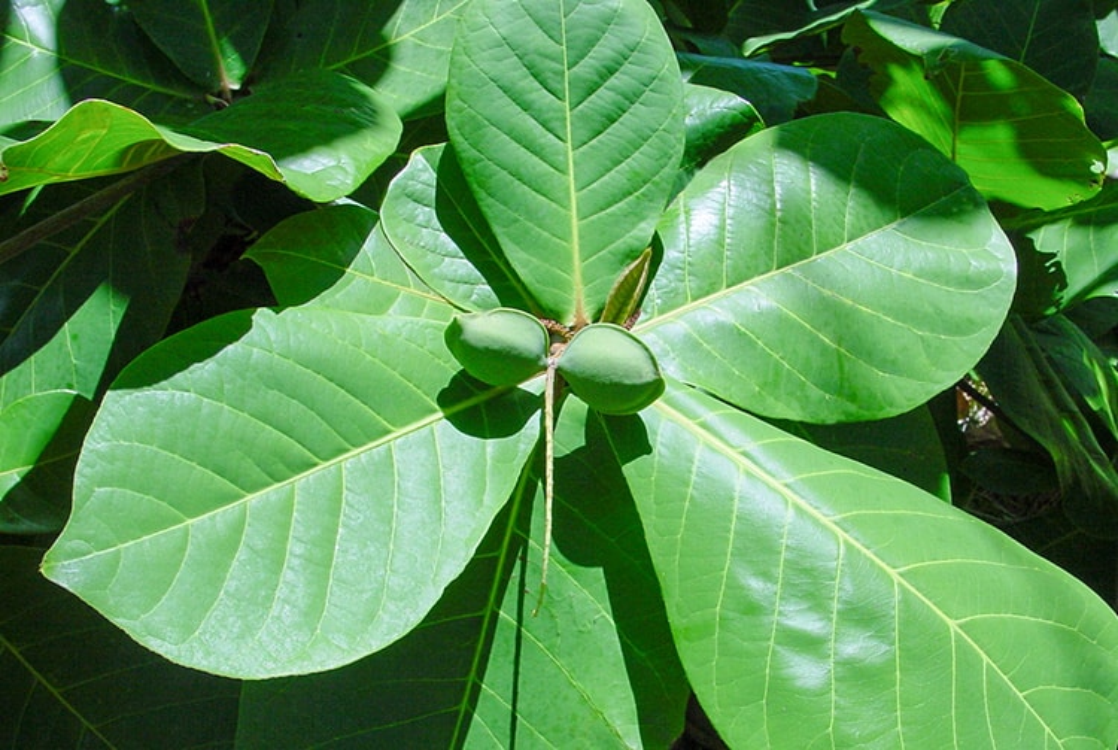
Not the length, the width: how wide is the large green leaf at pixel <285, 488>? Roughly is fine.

6 inches wide.

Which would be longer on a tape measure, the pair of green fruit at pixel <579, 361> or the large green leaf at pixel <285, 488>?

The large green leaf comes out bigger.

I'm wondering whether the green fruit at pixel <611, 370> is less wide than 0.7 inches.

No

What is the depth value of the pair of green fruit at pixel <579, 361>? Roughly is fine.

28 inches or so.

